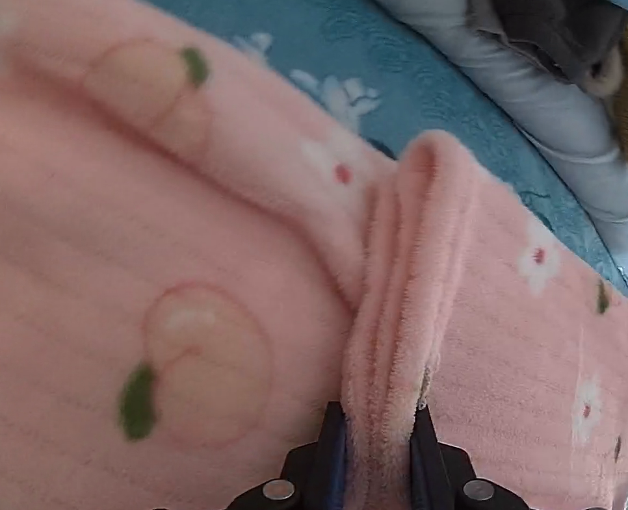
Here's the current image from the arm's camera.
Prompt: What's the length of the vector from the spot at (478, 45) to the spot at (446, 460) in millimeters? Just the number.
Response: 192

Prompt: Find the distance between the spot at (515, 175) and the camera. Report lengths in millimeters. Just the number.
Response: 201

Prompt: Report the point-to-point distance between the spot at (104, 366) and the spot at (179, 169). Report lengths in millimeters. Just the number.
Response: 55

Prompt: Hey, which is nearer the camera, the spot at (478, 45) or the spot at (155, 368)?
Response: spot at (155, 368)

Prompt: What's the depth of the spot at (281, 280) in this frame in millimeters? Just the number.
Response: 116

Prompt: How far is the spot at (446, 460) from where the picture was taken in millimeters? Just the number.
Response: 81

